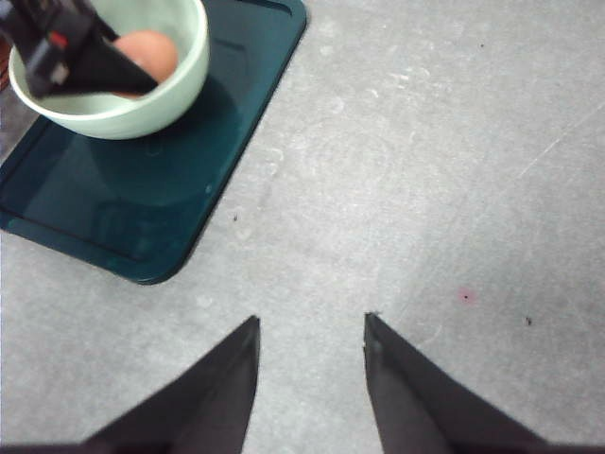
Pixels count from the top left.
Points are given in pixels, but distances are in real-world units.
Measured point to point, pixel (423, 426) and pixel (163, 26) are 33.6 centimeters apart.
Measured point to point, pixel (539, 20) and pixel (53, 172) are 39.7 centimeters apart.
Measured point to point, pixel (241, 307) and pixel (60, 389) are 11.6 centimeters apart.
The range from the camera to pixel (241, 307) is 27.0 centimeters.
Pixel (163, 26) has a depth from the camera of 32.3 centimeters.
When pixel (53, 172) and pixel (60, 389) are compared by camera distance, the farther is pixel (53, 172).
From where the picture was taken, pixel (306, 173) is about 30.6 centimeters away.
